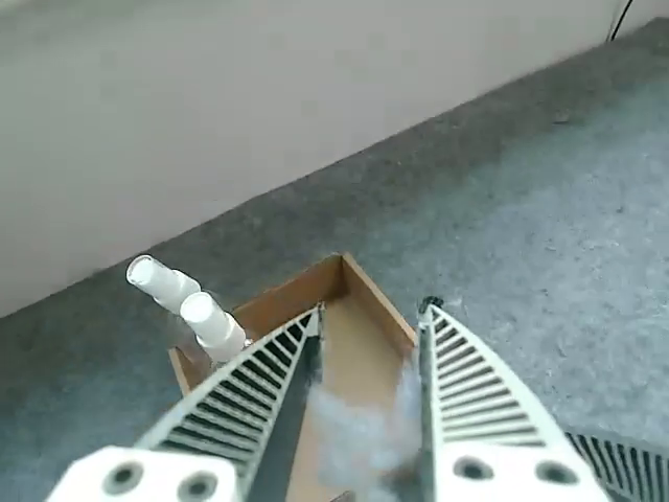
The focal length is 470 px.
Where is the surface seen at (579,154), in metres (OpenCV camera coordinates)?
(0.243, -0.095, 0.469)

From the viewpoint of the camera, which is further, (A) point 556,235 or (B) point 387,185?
(B) point 387,185

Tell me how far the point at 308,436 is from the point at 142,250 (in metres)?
0.264

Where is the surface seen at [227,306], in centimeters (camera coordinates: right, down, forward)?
(-9.3, 5.0, 41.3)

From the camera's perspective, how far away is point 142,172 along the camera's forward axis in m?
0.424

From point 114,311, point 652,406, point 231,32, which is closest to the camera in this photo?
point 652,406

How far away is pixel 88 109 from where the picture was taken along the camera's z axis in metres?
0.369

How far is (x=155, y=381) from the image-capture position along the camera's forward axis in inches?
14.83

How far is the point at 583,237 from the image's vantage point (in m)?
0.401

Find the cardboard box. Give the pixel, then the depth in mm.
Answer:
(283, 298), 375 mm

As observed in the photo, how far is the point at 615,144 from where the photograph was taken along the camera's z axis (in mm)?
470

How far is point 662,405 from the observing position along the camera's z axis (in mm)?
303

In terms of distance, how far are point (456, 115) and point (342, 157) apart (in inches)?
5.61

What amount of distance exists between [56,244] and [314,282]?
0.242 meters

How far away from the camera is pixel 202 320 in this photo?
235mm

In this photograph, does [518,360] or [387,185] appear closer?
[518,360]

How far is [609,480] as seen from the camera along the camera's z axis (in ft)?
0.467

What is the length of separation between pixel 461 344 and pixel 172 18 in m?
0.348
